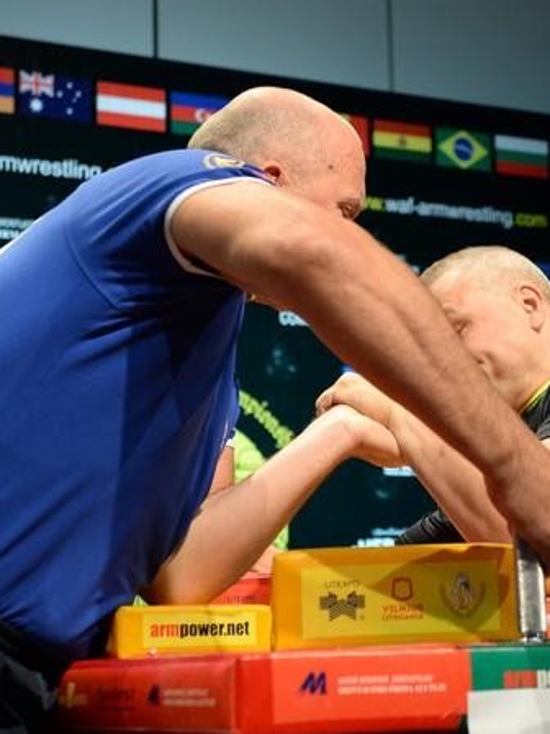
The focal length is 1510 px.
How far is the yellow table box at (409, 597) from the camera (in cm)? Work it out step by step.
Endpoints: (271, 600), (515, 593)
Actual span ≈ 24.5 cm
Span in the image = √((515 − 271)² + (600 − 593)²) = 244 px
Depth = focal length × actual span / span in the image = 1510 × 24.5 / 244 = 151.6 cm
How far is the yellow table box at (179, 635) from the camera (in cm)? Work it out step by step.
Endpoints: (110, 632), (272, 630)
Actual span ≈ 16.8 cm
Span in the image = √((272 − 110)² + (632 − 630)²) = 162 px
Depth = focal length × actual span / span in the image = 1510 × 16.8 / 162 = 156.6 cm
